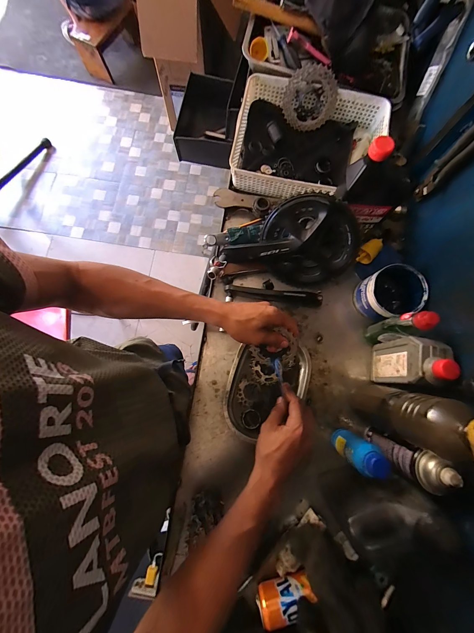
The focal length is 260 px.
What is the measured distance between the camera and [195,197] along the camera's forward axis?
1.597 m

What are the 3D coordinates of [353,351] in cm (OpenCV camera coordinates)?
(25.3, 7.6, 56.9)

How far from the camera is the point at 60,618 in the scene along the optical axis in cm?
16.9

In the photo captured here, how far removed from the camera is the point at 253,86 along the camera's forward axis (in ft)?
1.992

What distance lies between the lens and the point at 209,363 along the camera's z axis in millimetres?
557

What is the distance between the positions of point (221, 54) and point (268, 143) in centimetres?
93.5

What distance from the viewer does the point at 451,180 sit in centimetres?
49.2

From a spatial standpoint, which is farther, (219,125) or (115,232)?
(115,232)

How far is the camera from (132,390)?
0.359m

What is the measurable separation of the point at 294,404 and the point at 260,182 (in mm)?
472

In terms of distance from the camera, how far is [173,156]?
5.387 ft

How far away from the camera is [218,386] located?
54.7 centimetres

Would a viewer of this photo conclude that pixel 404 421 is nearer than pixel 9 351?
No

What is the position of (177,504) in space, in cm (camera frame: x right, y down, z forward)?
(-11.5, 36.4, 50.8)

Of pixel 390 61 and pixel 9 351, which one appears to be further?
pixel 390 61

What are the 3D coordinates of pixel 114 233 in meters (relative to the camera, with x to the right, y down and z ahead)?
(-0.716, -0.482, 1.529)

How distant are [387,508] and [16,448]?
0.455 meters

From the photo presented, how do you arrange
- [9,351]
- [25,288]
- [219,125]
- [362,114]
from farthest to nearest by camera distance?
[219,125]
[362,114]
[25,288]
[9,351]

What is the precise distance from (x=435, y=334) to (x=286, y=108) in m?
0.609

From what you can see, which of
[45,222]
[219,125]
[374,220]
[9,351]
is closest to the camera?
[9,351]

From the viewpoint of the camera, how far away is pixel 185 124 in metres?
1.108

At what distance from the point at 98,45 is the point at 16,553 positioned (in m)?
2.268

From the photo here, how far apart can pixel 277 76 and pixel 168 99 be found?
1240mm
